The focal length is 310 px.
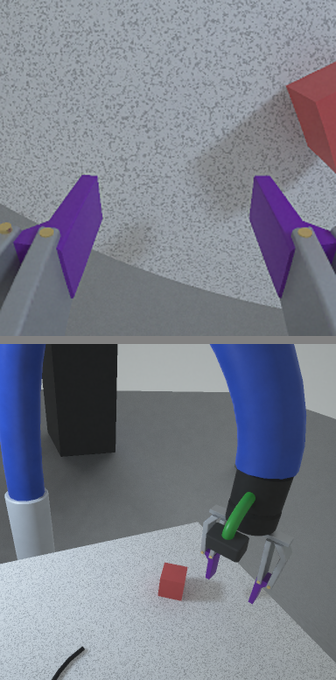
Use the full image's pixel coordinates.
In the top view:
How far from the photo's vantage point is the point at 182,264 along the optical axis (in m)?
0.205

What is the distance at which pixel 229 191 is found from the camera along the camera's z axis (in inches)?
7.06

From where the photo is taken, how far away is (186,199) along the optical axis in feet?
0.598

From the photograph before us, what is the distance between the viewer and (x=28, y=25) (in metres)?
0.142

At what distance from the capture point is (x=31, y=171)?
7.07 inches

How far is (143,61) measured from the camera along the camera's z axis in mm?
149

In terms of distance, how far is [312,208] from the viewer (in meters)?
0.184

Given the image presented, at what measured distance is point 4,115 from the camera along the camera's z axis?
0.165m

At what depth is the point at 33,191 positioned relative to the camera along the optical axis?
0.186 meters
